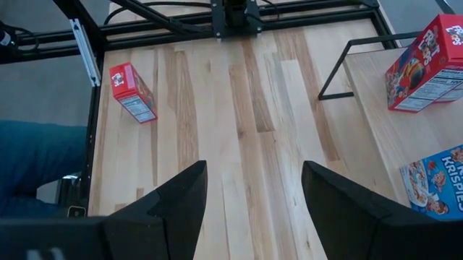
Aligning the TCP with the blue cereal box at [432, 174] requires a shift to the right.
The up/down move of the end effector in its own frame that lines it up with the blue cereal box at [432, 174] is 88 millimetres down.
The fingertips would draw even with the blue cereal box at [432, 174] after a forward move of 143 millimetres.
